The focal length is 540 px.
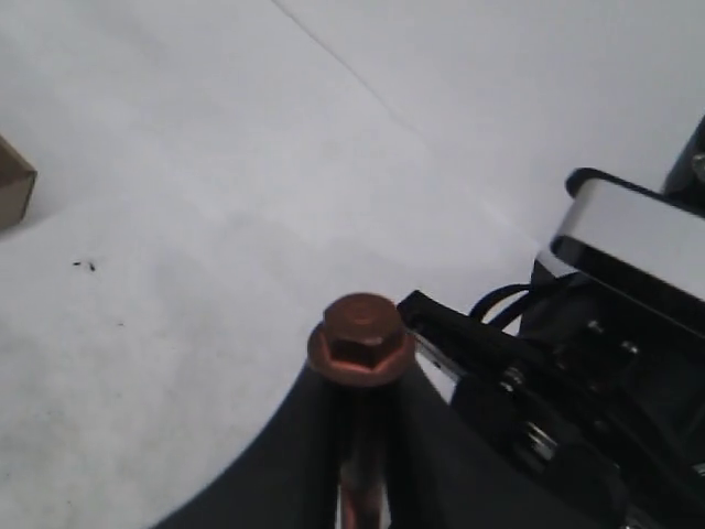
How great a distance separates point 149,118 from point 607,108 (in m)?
0.46

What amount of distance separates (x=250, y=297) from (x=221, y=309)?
27mm

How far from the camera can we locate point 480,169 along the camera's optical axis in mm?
683

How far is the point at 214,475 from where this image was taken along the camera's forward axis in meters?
0.33

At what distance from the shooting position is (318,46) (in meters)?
0.70

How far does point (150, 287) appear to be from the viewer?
38.2 centimetres

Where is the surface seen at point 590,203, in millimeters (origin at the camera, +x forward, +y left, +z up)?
(205, -89, 14)

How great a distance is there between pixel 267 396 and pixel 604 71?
463 mm

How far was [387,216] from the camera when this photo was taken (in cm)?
56.9

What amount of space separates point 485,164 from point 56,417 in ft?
1.75

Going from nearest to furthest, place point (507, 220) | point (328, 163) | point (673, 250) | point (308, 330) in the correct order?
point (673, 250), point (308, 330), point (328, 163), point (507, 220)

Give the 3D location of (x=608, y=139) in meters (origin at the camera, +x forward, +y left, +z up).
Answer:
(0.596, -0.277, 0.110)

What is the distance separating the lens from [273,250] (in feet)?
1.51

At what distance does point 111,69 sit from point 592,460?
0.47 metres

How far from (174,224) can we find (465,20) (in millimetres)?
400

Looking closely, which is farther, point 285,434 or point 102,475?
point 102,475

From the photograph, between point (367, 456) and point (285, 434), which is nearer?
point (285, 434)

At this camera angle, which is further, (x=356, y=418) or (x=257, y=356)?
(x=257, y=356)

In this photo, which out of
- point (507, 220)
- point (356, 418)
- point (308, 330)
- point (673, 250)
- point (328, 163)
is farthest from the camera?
point (507, 220)

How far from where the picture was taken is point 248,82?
22.70 inches

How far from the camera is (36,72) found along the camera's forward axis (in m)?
0.44

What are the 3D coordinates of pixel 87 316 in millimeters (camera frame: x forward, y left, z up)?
(347, 168, -48)

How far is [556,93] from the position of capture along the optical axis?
598 millimetres
